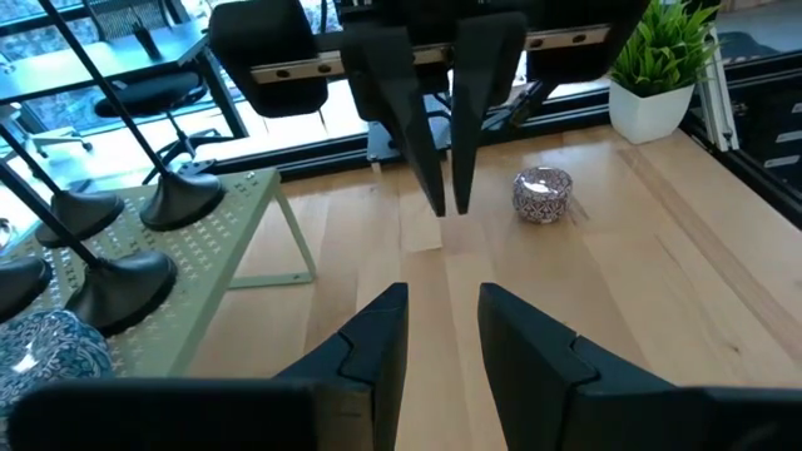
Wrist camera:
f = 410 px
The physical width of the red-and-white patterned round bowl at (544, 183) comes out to 5.7 cm.
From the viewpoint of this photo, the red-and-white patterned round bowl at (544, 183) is 42.3 cm away.
